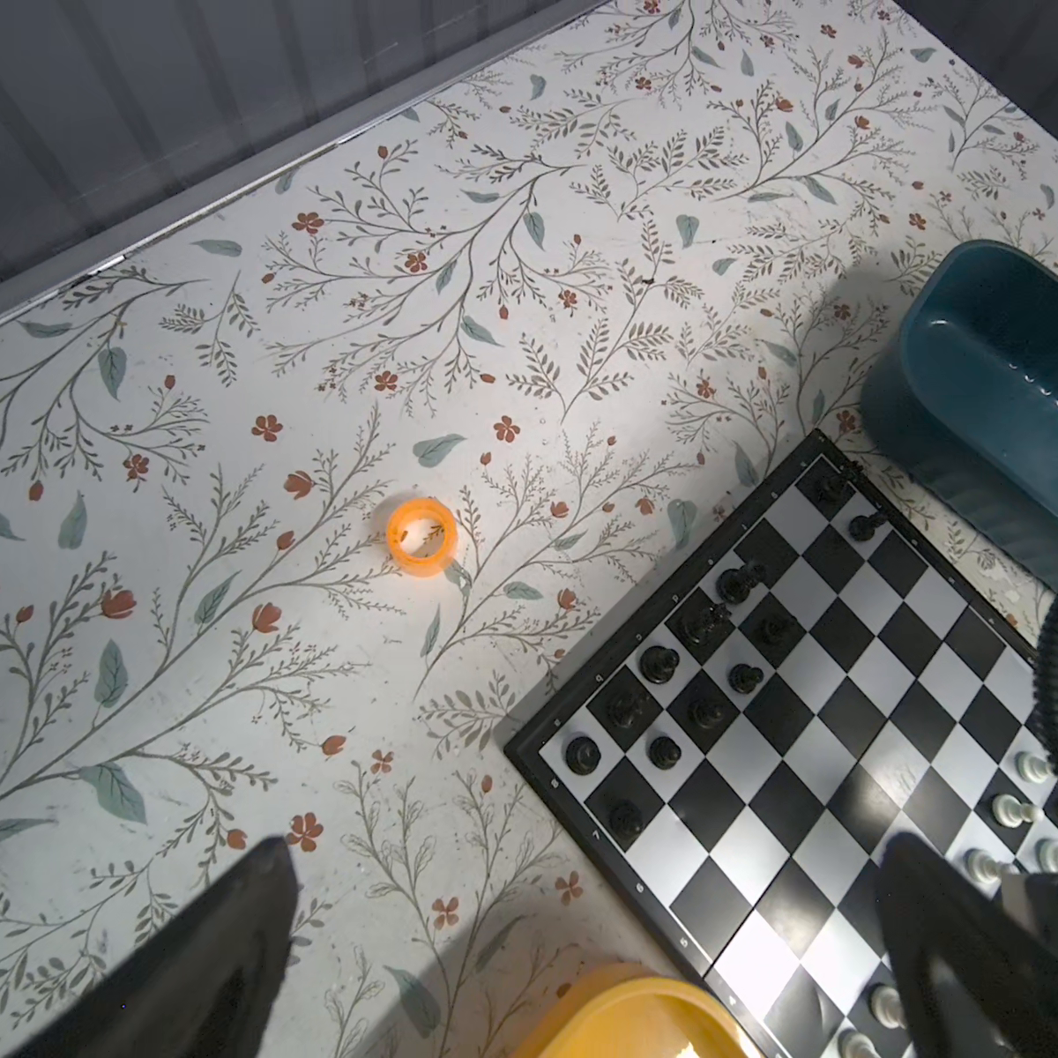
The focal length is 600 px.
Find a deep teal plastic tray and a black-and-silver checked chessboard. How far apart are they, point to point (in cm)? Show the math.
Deep teal plastic tray: pixel (1023, 402), depth ≈ 45.5 cm
Black-and-silver checked chessboard: pixel (876, 740), depth ≈ 34.1 cm
Offset across the image ≈ 26.4 cm
Depth offset = 45.5 - 34.1 = 11.4 cm
Straight-line distance = sqrt(offset across the image^2 + depth offset^2) = sqrt(26.4^2 + 11.4^2) = 28.8 cm
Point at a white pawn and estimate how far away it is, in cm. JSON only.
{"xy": [1011, 809], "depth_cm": 33.4}
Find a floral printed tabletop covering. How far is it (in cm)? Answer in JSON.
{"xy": [94, 655], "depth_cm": 30.5}
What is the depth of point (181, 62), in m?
0.369
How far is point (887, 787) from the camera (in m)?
0.334
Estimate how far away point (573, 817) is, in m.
0.303
